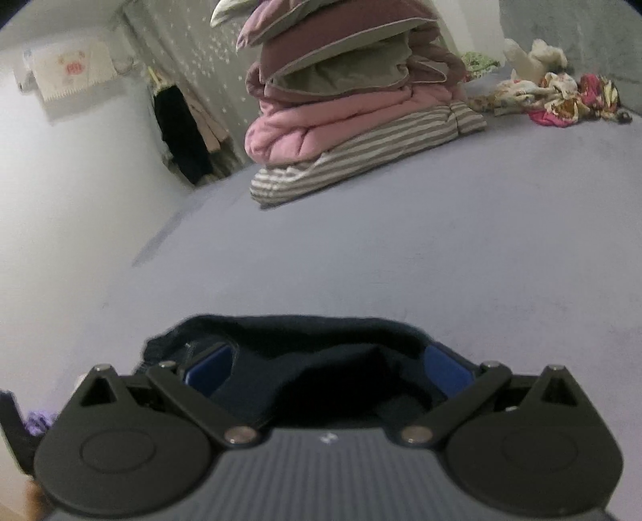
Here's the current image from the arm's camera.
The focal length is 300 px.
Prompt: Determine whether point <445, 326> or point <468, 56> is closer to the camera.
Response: point <445, 326>

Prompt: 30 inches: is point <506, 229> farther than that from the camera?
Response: No

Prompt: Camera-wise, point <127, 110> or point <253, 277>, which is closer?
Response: point <253, 277>

